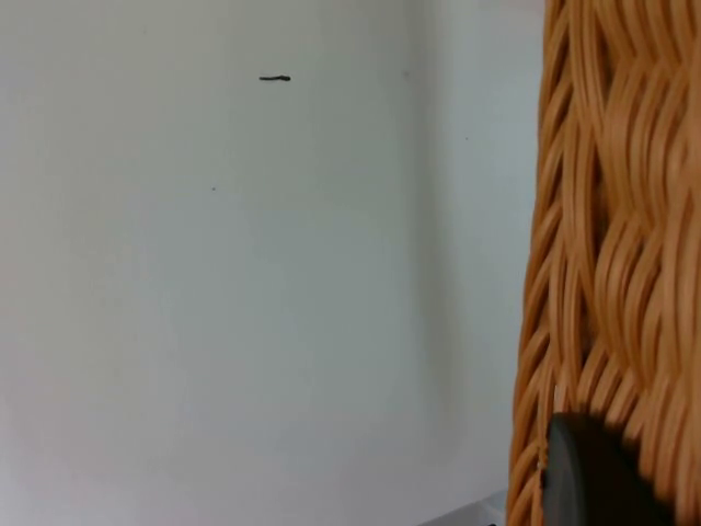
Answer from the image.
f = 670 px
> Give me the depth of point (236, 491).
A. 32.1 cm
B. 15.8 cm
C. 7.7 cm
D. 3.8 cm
A
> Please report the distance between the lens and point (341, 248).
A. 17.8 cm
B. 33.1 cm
B
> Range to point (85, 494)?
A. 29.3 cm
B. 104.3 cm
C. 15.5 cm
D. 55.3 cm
A
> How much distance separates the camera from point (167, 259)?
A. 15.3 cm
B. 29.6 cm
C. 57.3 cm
B
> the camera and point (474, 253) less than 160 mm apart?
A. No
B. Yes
A
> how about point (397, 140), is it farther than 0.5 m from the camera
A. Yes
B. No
B
